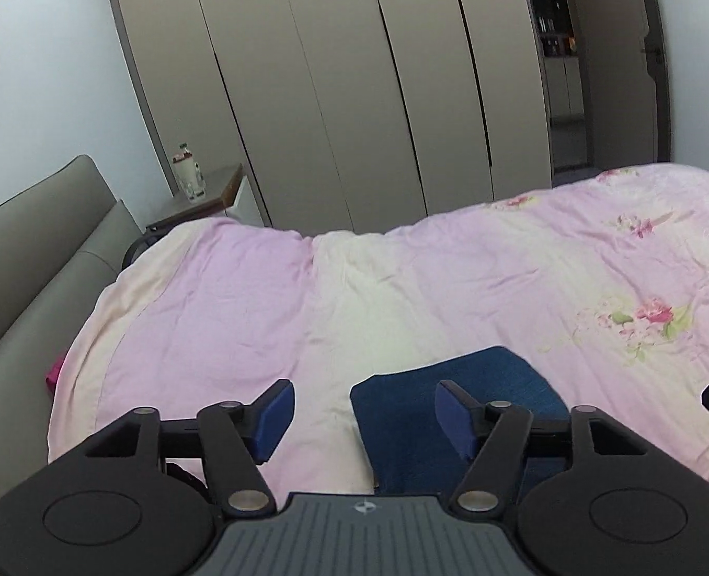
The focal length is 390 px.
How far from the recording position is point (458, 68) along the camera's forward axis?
1.730 metres

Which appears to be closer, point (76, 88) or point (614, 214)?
point (614, 214)

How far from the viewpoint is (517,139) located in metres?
1.954

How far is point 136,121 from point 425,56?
1461 mm

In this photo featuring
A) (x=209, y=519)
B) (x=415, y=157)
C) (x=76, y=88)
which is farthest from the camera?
(x=415, y=157)

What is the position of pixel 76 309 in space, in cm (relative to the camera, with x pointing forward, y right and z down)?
(70.3, -61.5, 4.3)

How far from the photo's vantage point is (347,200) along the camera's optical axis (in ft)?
6.714

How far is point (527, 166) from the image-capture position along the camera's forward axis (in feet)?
6.699

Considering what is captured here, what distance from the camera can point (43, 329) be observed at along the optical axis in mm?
610

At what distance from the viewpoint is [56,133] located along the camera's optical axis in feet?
3.137

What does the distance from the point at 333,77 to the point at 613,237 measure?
4.909ft

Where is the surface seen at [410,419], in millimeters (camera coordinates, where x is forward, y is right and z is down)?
(464, 70, 163)

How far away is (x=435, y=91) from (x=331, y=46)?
57.2cm

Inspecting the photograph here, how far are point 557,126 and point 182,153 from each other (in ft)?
13.835

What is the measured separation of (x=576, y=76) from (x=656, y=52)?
2.584 meters

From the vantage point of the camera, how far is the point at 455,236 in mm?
925

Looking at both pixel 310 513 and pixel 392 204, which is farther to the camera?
pixel 392 204

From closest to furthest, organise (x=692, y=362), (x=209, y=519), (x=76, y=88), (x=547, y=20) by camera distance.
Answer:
(x=209, y=519), (x=692, y=362), (x=76, y=88), (x=547, y=20)

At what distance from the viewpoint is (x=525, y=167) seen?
6.696ft

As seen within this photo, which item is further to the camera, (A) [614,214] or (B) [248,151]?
(B) [248,151]

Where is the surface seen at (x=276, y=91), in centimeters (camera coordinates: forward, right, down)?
(171.1, -38.4, -96.0)

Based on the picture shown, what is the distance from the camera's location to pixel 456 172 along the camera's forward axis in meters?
2.028

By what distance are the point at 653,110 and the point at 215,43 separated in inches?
107.55
